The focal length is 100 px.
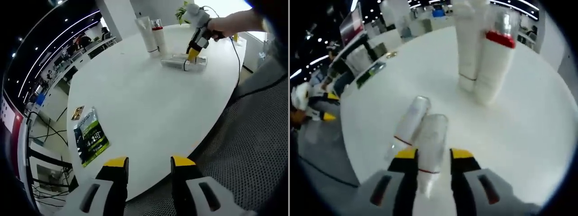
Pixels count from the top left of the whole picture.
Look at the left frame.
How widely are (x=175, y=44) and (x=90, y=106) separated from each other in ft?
1.628

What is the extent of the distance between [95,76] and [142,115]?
0.404 m

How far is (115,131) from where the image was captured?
0.208 meters

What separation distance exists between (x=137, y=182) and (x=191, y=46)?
0.405m

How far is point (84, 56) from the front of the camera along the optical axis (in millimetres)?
1514

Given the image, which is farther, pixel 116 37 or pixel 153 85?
pixel 116 37

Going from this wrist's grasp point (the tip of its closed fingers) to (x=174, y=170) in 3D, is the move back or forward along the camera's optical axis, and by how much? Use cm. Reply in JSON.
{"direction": "back", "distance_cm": 4.7}

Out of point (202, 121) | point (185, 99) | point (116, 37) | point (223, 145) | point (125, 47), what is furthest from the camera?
point (116, 37)

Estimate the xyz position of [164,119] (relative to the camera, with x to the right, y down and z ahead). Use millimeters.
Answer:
(34, 12, 191)

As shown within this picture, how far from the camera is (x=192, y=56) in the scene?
223mm

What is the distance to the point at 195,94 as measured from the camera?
20.2 centimetres

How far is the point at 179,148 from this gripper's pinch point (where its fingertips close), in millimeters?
65

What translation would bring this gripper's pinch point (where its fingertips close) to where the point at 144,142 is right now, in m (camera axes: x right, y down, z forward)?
(-0.005, 0.004, 0.054)

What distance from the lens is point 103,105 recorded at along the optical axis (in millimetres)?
267

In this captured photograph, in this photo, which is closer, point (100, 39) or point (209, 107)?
point (209, 107)

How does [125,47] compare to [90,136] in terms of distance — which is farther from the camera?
[125,47]

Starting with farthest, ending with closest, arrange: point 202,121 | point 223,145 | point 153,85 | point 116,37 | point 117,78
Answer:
point 116,37, point 117,78, point 153,85, point 202,121, point 223,145

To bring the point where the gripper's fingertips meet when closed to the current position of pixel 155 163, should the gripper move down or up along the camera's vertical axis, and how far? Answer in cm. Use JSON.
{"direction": "down", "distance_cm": 3.7}

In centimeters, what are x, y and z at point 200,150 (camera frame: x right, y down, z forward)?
(9.4, 6.7, 14.5)

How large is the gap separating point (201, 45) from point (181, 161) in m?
0.288

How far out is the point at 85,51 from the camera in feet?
7.083

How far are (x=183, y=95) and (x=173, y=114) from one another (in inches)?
2.20

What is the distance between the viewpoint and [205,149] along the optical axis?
0.142 meters

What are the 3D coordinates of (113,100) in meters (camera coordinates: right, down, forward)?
(-0.104, -0.038, 0.266)

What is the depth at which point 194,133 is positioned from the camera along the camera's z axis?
15.9 cm

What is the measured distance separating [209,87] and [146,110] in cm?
17.1

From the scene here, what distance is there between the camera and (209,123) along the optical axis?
0.520 feet
